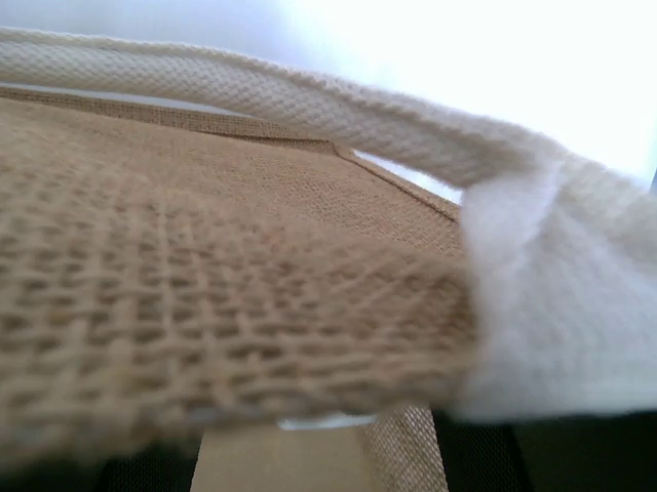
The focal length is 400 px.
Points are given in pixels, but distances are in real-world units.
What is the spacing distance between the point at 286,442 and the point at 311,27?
0.804ft

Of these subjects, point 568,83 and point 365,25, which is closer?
point 365,25

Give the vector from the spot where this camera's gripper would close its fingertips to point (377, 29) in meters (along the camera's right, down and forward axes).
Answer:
(0.038, -0.173, 0.128)

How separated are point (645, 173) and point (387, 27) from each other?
1.175 ft

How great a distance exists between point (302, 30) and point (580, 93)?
10.80 inches

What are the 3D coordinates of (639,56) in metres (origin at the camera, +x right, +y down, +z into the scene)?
(0.300, -0.186, 0.384)

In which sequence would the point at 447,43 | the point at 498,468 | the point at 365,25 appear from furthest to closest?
the point at 447,43
the point at 365,25
the point at 498,468

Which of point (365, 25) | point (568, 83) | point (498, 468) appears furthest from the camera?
point (568, 83)

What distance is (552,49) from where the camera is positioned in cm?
34.2

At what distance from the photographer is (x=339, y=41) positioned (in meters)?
0.270

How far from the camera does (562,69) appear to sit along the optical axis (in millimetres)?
352

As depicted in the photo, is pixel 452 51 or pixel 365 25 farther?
pixel 452 51

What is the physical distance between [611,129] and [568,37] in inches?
4.48

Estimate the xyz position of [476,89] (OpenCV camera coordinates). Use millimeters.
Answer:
(120, -130, 324)

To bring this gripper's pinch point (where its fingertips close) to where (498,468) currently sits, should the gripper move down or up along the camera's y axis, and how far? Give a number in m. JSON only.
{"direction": "down", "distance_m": 0.022}

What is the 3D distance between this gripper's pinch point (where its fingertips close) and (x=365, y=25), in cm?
21.6

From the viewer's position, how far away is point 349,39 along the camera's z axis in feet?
0.891

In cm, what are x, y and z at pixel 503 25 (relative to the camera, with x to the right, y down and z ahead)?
(13.9, -17.8, 31.6)

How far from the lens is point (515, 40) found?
1.064 ft

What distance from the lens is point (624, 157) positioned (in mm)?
420

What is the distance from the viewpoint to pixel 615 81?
1.252ft

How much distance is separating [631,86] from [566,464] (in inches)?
18.41

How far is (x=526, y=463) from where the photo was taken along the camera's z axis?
0.217 ft

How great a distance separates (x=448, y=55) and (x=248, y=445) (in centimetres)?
29.6

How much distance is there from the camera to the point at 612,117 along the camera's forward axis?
395 millimetres
